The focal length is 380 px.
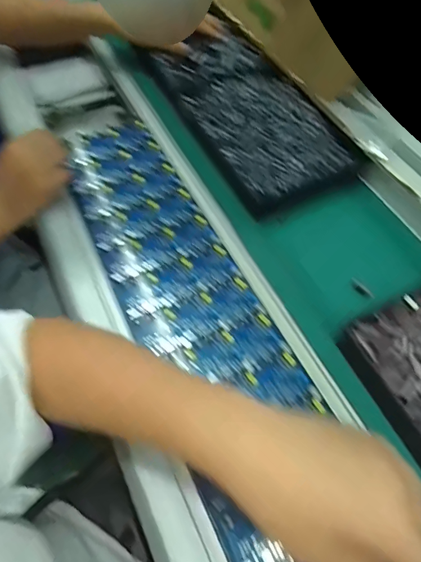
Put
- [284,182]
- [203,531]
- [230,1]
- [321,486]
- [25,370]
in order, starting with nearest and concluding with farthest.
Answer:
1. [321,486]
2. [25,370]
3. [203,531]
4. [284,182]
5. [230,1]

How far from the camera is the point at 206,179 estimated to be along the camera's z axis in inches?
18.84

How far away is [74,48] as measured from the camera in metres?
0.671

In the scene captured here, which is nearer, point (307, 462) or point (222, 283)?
point (307, 462)

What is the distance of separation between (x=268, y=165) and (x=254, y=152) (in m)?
0.029

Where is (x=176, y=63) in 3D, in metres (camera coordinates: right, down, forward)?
(-0.049, -0.310, 0.545)

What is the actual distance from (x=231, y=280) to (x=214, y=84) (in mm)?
283

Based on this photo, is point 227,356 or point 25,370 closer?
point 25,370

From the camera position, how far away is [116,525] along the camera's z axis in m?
0.402

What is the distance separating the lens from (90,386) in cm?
26.5

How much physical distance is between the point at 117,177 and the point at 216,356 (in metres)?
0.260

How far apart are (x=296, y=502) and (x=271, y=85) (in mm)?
502

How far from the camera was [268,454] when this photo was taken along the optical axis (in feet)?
0.742

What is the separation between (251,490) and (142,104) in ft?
1.616

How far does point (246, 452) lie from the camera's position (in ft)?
0.748

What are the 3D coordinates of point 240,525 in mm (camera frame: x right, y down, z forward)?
(24, 198, 309)

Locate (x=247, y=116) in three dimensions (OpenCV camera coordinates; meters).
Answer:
(0.049, -0.218, 0.503)

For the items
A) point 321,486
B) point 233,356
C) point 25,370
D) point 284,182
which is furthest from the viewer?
point 284,182

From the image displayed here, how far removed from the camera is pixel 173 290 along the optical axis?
414 millimetres

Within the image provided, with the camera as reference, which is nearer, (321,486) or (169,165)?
(321,486)

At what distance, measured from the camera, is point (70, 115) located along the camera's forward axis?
2.153 feet

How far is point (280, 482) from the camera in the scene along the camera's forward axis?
219 millimetres

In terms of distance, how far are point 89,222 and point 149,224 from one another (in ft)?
0.241
